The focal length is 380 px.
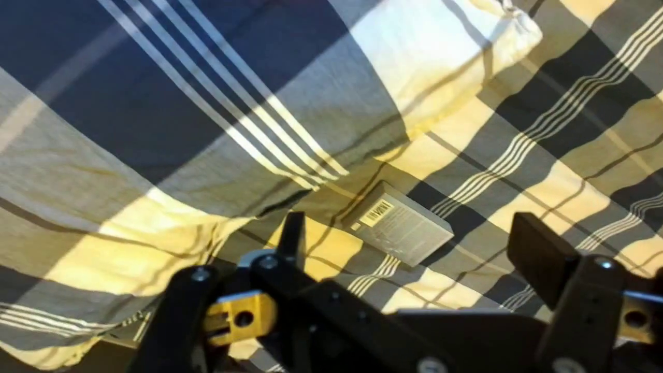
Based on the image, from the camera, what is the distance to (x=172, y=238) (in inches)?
11.47

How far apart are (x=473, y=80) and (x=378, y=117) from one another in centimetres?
8.4

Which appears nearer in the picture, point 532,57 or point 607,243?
point 532,57

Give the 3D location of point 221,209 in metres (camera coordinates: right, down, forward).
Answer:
(-0.084, 0.016, 0.283)

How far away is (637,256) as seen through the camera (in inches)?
31.76

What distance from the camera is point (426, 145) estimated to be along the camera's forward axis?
1.895ft

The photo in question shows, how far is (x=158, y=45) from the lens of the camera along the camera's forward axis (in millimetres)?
210

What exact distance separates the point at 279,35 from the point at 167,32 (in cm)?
6.1

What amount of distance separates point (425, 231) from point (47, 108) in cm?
56.5

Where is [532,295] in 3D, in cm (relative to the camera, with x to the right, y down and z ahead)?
(43.0, 23.3, 82.4)

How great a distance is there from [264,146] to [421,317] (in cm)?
17.9

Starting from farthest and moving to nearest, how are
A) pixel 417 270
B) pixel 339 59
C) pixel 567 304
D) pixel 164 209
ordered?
pixel 417 270
pixel 164 209
pixel 339 59
pixel 567 304

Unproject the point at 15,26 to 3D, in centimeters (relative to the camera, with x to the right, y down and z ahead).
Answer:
(-16.3, -8.3, 19.4)

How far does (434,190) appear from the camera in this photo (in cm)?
64.1

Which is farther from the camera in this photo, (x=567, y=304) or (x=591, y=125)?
(x=591, y=125)

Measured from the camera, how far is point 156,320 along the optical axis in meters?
0.091

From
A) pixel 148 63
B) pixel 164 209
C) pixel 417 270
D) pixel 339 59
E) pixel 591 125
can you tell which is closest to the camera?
pixel 148 63

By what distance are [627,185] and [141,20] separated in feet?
2.580

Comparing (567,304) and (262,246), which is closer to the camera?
(567,304)

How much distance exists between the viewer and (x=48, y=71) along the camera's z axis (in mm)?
204

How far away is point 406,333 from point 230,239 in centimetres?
61.2

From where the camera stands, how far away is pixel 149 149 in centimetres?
23.1

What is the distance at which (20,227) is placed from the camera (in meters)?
0.254
